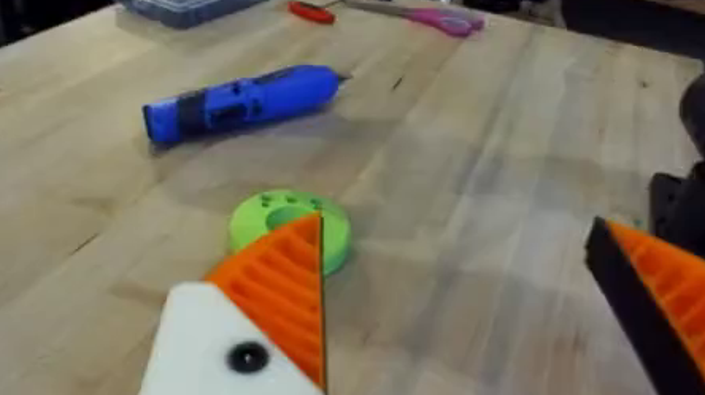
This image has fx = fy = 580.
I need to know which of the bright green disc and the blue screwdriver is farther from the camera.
the blue screwdriver
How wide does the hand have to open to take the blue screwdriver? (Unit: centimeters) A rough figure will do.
4 cm
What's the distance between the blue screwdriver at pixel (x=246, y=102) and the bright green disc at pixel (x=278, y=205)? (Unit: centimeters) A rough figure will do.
15 cm
